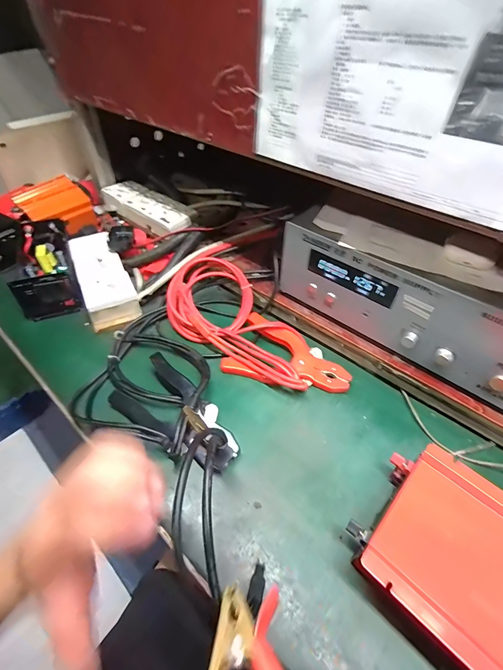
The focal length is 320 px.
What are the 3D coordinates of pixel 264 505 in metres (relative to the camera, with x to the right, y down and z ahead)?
(0.016, 0.216, 0.407)

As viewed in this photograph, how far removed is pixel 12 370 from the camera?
149.3 cm

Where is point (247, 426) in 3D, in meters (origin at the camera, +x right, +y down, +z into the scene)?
(-0.006, 0.136, 0.480)

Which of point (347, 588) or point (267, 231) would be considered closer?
point (347, 588)

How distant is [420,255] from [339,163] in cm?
16.2

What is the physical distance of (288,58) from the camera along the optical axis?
1.147 ft

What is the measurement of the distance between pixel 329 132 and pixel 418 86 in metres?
0.092

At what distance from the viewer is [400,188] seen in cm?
35.6

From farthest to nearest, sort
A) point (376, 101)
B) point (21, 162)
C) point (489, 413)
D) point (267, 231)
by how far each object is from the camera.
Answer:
point (21, 162) → point (267, 231) → point (489, 413) → point (376, 101)

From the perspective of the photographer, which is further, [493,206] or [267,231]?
[267,231]

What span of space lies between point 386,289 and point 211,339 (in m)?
0.292

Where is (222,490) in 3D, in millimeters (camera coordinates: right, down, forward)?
(-37, 202, 419)

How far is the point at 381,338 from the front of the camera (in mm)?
494

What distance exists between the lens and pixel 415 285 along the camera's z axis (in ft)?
1.384

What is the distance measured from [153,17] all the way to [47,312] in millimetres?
516

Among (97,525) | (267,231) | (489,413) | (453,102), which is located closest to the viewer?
(97,525)

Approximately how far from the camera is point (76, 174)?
1.049 metres

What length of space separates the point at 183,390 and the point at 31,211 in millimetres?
598

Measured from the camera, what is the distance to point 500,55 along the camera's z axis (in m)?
0.250

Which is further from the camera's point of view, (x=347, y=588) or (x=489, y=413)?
(x=489, y=413)

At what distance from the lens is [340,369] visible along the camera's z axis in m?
0.535

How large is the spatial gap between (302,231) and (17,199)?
2.324 feet

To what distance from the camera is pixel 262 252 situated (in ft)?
2.397
